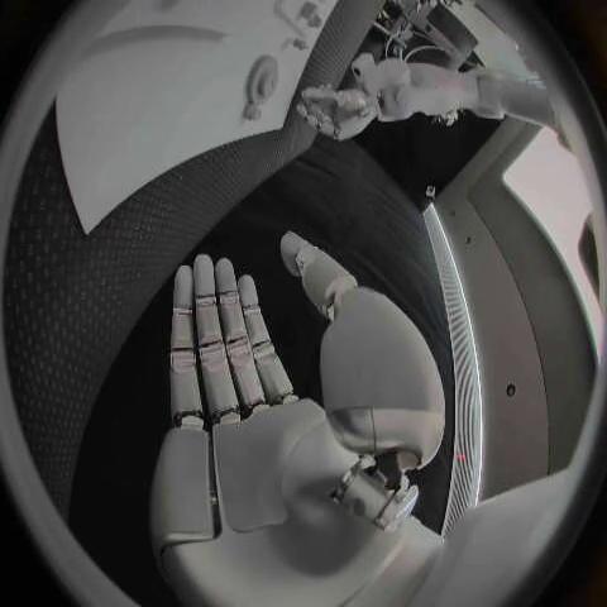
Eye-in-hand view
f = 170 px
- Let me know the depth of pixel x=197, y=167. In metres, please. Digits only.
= 0.17
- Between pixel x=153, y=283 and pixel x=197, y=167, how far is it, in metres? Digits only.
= 0.15
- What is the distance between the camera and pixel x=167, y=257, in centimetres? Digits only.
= 20
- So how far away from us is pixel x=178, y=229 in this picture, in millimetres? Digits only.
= 202
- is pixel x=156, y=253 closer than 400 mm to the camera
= yes
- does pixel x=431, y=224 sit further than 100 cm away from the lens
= yes
